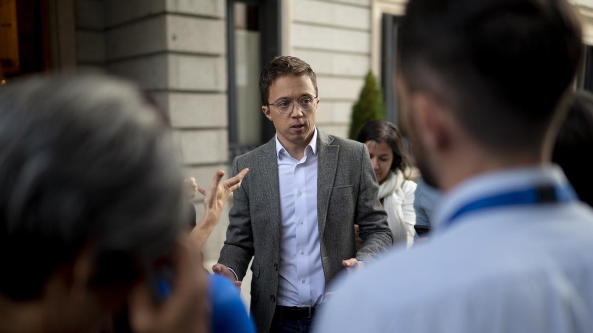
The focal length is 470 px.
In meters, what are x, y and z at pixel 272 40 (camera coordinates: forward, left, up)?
(8.07, 0.41, 2.15)

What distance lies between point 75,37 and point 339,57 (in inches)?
178

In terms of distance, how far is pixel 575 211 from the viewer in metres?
0.82

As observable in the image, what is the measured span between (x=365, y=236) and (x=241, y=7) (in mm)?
6175

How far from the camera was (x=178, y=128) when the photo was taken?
5.46 m

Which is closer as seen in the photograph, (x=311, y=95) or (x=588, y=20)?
(x=311, y=95)

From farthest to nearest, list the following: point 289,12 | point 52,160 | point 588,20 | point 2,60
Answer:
point 588,20, point 289,12, point 2,60, point 52,160

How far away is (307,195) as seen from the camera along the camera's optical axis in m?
2.61

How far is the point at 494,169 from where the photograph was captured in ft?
2.73

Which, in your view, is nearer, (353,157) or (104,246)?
(104,246)

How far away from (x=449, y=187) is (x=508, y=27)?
0.96 feet

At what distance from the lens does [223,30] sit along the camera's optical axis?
18.9 ft

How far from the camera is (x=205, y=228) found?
1.72 m

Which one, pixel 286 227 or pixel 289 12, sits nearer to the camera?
pixel 286 227

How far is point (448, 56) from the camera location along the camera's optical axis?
33.0 inches

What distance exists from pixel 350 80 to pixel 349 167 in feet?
21.5

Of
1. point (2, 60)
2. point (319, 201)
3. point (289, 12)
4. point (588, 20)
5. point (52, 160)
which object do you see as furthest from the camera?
point (588, 20)

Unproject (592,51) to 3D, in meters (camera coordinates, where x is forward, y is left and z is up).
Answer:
(15.21, -9.54, 3.73)

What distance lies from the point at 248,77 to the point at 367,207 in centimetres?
596

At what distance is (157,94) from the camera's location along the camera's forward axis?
5.56 m

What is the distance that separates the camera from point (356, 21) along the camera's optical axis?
888 cm

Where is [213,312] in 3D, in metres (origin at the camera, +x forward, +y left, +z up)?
(1.03, 0.18, -0.32)

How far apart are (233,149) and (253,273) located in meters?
5.21
